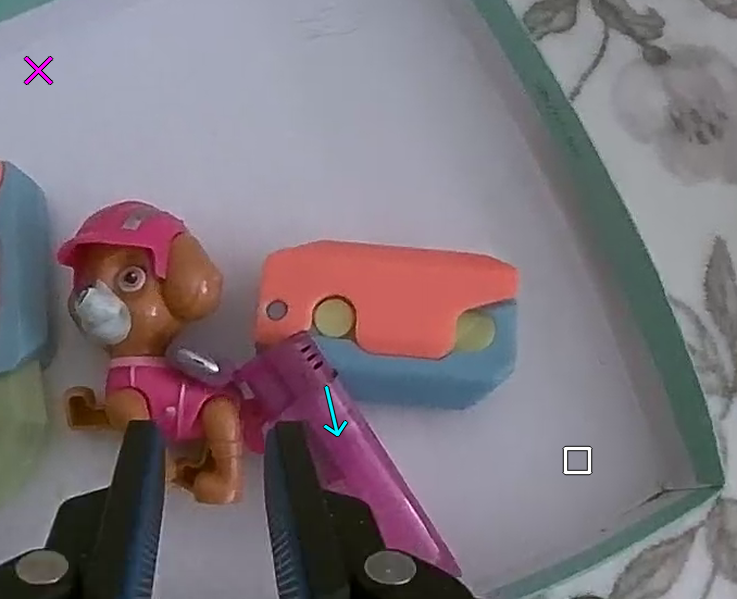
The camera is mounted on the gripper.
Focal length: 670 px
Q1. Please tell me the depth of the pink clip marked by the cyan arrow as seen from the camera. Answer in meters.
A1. 0.158 m.

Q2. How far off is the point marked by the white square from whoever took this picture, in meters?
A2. 0.187 m.

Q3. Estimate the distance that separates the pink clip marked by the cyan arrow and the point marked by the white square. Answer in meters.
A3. 0.077 m.

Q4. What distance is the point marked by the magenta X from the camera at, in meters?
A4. 0.213 m.

